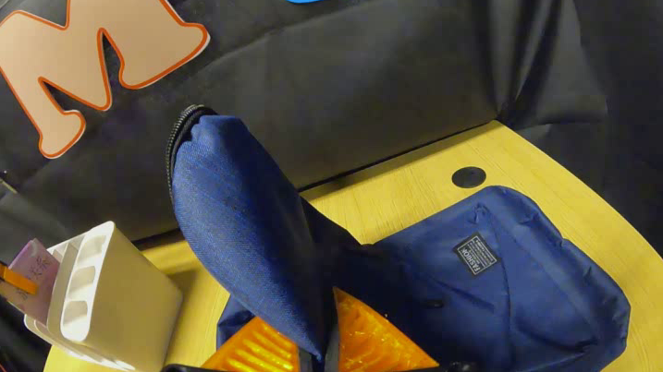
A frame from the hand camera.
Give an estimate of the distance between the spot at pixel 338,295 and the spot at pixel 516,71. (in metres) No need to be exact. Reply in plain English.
0.54 meters

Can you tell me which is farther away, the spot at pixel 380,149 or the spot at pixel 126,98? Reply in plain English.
I'd go with the spot at pixel 380,149.

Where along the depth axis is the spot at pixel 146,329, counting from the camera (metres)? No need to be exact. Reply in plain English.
Maybe 0.32 meters.

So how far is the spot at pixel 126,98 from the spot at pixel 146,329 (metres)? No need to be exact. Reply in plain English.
Roughly 0.38 meters in a straight line.

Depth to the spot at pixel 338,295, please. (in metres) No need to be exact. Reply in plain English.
Roughly 0.13 meters from the viewpoint.

